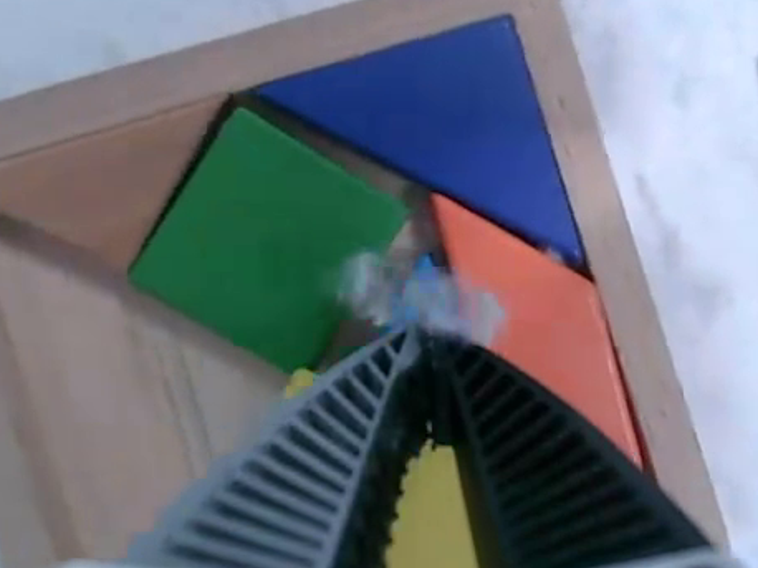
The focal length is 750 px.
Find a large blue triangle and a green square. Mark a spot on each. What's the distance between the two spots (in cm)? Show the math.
Large blue triangle: at (441, 106), depth ≈ 12.4 cm
Green square: at (252, 242), depth ≈ 12.0 cm
Gap across the image ≈ 3.7 cm
Depth gap = 12.4 − 12.0 = 0.4 cm
Straight-line distance = √(gap across the image² + depth gap²) = √(3.7² + 0.4²) = 3.7 cm
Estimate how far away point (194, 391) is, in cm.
12.5
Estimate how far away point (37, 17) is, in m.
0.124
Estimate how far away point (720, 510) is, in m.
0.134
